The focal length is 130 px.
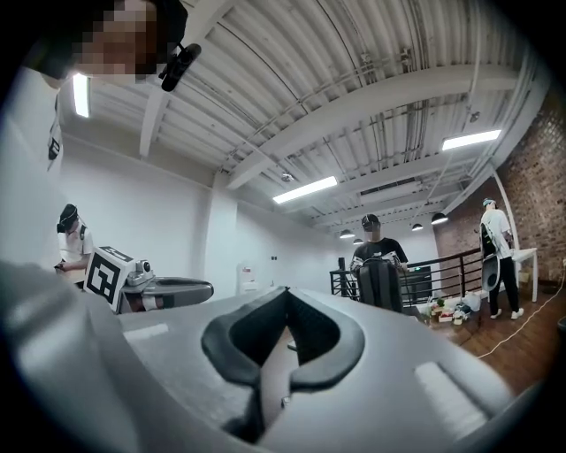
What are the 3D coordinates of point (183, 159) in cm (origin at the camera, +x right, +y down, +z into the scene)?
(-192.6, -121.2, 199.9)

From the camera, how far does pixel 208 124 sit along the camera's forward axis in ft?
4.95

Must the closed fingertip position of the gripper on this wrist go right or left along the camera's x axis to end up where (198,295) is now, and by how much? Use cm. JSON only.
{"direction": "left", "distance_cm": 12.7}

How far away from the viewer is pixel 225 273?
86.65 inches

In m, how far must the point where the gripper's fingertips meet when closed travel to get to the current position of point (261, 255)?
3.24

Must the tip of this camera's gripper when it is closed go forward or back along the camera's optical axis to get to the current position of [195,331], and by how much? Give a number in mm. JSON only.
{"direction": "back", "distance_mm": 52}

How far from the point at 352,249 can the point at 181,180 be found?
6306mm

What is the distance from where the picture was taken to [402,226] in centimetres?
463.4

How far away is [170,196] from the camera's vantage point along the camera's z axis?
1.84 m

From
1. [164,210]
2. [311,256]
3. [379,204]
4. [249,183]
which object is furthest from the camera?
[311,256]

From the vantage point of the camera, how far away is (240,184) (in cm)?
243.9

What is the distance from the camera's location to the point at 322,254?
5610 millimetres

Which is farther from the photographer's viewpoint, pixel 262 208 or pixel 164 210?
pixel 262 208

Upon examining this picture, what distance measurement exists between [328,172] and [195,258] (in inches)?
120.47

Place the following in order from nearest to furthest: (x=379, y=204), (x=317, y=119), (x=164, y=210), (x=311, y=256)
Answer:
(x=317, y=119) → (x=164, y=210) → (x=379, y=204) → (x=311, y=256)

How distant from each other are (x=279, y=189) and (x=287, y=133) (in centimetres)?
174.3

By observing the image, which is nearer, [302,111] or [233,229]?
[302,111]

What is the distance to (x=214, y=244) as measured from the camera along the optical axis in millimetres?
2146

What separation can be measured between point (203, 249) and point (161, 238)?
0.72 metres

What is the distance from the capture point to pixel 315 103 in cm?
133.8

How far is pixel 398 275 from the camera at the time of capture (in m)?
0.71

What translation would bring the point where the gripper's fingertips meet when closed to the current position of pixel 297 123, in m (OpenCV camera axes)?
(0.144, -1.402, 1.437)

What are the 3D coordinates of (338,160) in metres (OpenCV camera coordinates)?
(0.964, -1.217, 2.323)

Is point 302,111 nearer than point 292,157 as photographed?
Yes

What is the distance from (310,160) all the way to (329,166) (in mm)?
437

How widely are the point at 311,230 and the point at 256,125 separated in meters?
4.26

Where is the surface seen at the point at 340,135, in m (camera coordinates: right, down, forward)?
(0.815, -1.378, 1.786)
